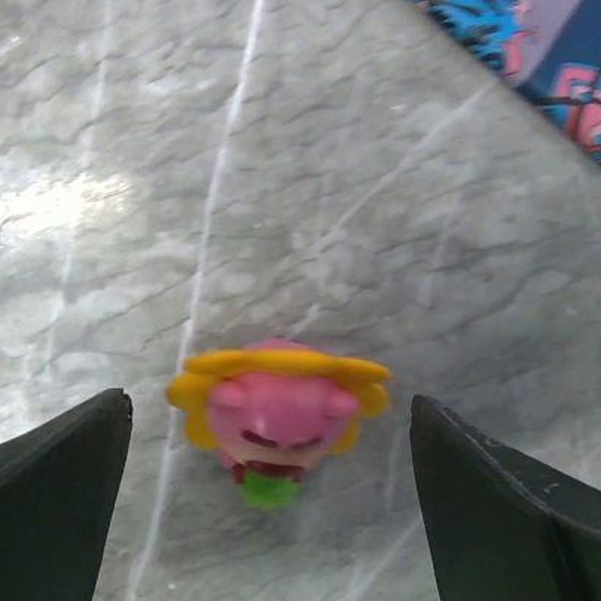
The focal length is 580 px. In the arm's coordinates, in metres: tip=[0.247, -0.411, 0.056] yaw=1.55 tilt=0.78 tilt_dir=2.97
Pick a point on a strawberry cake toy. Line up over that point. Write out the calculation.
Strawberry cake toy: pixel (275, 403)
Going straight down, the gripper lands at: (269, 406)
Gap right in the image ≈ 0.000 m
Gap up in the image ≈ 0.003 m
Image right, in the arm's axes = (cos(yaw), sin(yaw)) = (cos(1.55), sin(1.55)) = (0.021, 1.000)
Image up, in the arm's axes = (-sin(yaw), cos(yaw)) = (-1.000, 0.021)
Move = gap right × image right + gap up × image up = 0.000 × (0.021, 1.000) + 0.003 × (-1.000, 0.021) = (-0.003, 0.000) m
New position = tip + move = (0.247, -0.411) + (-0.003, 0.000) = (0.244, -0.411) m
Length of the move = √((-0.003)² + 0.000²) = 0.003 m
Lined up before the move (within 0.02 m)? 0.003 < 0.02, so yes
